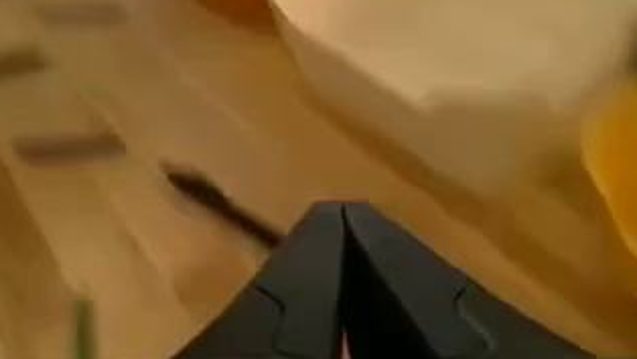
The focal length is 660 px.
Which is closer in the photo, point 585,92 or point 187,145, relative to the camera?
point 585,92

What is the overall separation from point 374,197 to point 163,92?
0.184m

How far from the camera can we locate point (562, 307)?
299 mm

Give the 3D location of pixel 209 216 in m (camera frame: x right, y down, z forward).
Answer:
(-0.061, 0.020, 0.372)

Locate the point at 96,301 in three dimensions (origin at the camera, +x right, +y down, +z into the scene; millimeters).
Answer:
(-117, 64, 348)

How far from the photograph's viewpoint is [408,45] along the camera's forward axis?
1.405ft

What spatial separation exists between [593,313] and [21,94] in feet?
1.361

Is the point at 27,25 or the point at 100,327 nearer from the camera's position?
the point at 100,327

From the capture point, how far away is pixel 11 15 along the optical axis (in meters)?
0.576

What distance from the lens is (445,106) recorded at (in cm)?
30.1

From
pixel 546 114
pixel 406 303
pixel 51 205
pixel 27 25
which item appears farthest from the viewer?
pixel 27 25

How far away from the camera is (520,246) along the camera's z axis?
322mm

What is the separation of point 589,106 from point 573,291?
0.102 m

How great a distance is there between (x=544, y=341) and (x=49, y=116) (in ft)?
1.502

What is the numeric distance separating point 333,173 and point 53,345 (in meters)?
0.172

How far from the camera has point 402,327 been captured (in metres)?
0.072

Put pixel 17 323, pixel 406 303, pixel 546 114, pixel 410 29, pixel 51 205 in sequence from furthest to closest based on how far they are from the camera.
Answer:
pixel 410 29
pixel 51 205
pixel 17 323
pixel 546 114
pixel 406 303

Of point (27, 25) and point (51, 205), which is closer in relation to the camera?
point (51, 205)

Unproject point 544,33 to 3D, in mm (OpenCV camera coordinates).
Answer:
(139, -90, 405)

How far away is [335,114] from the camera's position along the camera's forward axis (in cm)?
40.5

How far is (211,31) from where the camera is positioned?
1.616ft

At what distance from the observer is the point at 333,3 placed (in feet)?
1.433

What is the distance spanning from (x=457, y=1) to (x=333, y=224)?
0.382m
